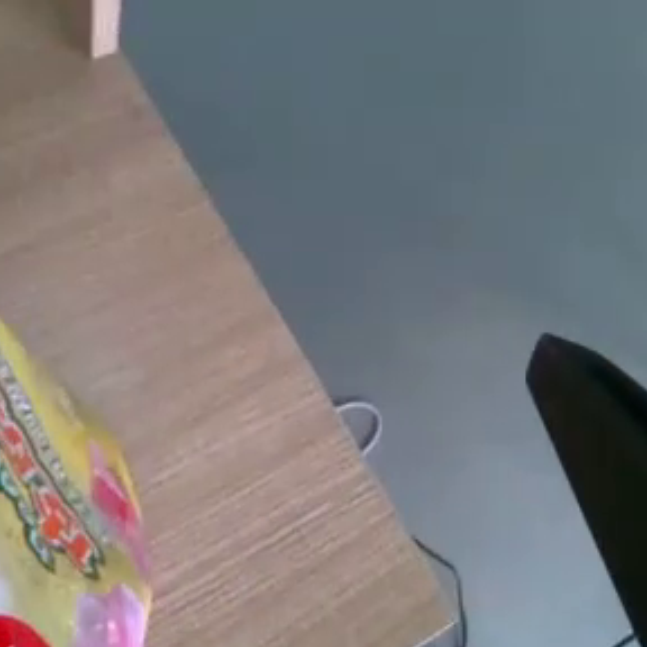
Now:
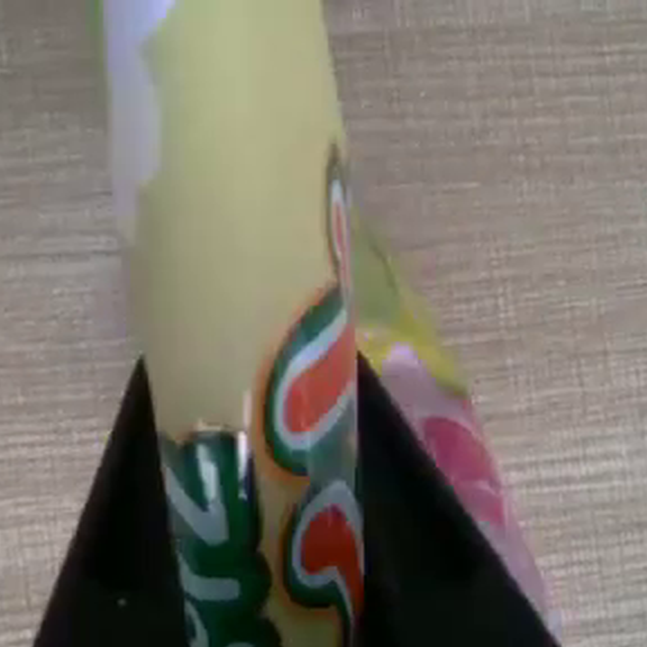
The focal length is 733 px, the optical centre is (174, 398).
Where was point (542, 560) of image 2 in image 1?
[163, 534]
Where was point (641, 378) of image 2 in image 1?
[181, 411]
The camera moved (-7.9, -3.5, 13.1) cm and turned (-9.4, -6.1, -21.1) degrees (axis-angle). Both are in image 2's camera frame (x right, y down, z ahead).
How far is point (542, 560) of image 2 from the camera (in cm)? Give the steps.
Same point in image 1: (163, 534)
Lens distortion: small
With the camera's turn undone = (163, 534) rotated by (9.4, 6.1, 21.1) degrees = (213, 416)
Shift in x = 213 - 542 = -329 px
Pixels from centre = 213 - 174 = 39 px
Depth = (focal length * move right - pixels from centre * move ahead) / shift = (733 * (-7.9) - 39 * 13.1) / (-329) = (-5790.7 - 510.9) / (-329) = -6301.6 / (-329) = 19.2 cm
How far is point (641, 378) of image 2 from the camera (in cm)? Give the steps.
Same point in image 1: (181, 411)
Lens distortion: too large to triangulate
Depth: about 19.0 cm
